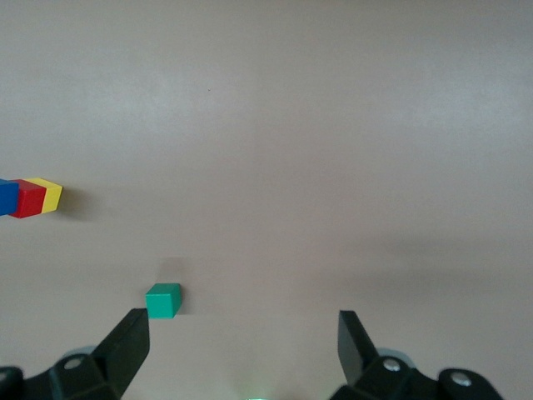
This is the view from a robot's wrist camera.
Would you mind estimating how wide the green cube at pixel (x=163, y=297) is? 6.4 cm
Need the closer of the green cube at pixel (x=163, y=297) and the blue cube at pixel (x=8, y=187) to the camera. the blue cube
